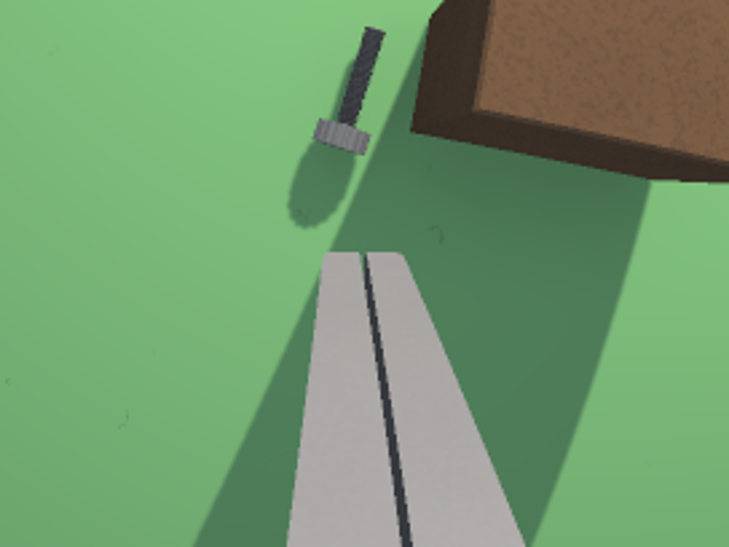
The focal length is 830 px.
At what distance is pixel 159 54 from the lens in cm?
21.5

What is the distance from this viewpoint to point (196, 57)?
21.6cm

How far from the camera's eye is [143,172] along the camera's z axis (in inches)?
8.62

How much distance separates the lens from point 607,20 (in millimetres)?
135

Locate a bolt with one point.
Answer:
[352,100]

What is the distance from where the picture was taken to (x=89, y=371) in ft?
0.739

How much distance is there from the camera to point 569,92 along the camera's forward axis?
136 mm

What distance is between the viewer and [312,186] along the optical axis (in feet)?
0.730

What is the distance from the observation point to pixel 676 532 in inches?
9.62

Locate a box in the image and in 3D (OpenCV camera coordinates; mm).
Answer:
[628,71], at (46, -34, 136)

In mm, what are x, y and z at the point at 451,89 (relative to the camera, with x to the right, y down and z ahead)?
(18, -36, 162)
